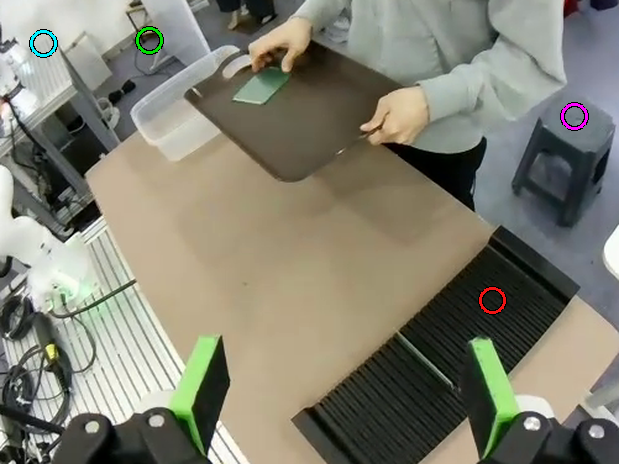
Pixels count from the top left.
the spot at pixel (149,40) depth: 322 cm.
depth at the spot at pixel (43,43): 219 cm.
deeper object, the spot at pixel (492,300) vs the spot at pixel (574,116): The spot at pixel (574,116).
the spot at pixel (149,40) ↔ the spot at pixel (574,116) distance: 316 cm.
